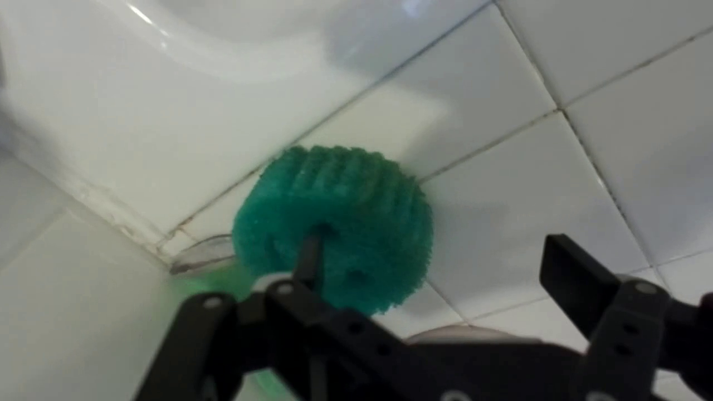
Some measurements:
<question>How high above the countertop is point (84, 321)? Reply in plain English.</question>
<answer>Its height is 6.5 cm.</answer>
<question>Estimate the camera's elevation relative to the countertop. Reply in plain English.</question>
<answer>It's 17.2 cm up.</answer>
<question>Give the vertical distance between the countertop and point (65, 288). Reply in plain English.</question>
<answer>It's 5.5 cm up.</answer>
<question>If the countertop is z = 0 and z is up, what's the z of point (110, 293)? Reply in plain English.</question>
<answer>Its height is 4.5 cm.</answer>
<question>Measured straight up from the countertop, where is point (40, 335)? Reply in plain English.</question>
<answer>Its height is 8.1 cm.</answer>
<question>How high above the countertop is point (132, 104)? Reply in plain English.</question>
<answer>Its height is 0.0 cm.</answer>
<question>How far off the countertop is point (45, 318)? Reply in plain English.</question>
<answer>Its height is 7.3 cm.</answer>
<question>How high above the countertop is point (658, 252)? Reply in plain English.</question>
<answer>Its height is 0.0 cm.</answer>
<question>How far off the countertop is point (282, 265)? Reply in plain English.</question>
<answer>It's 3.9 cm up.</answer>
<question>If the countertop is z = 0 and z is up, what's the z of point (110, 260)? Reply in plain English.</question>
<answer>It's 2.8 cm up.</answer>
